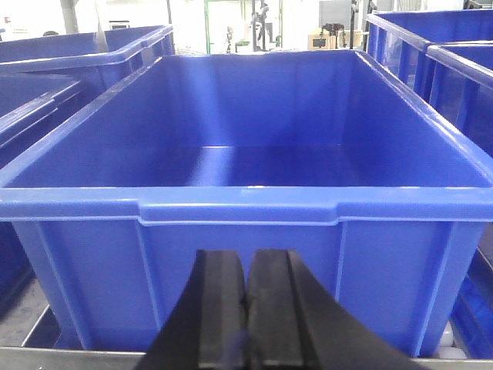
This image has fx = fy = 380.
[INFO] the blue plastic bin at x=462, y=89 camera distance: 55.5 centimetres
